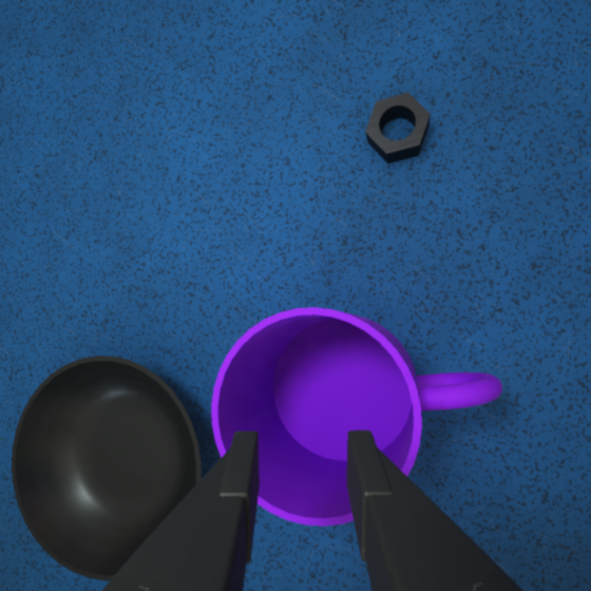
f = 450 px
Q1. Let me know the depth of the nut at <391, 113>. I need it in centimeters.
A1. 26.7cm

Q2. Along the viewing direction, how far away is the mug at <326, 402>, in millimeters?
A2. 270mm

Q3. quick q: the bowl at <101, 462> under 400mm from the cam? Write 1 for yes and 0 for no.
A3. 1

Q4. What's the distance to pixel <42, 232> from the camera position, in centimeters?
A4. 33.5cm

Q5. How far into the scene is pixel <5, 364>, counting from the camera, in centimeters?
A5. 33.5cm

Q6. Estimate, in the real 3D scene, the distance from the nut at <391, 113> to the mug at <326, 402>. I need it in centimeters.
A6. 17.6cm

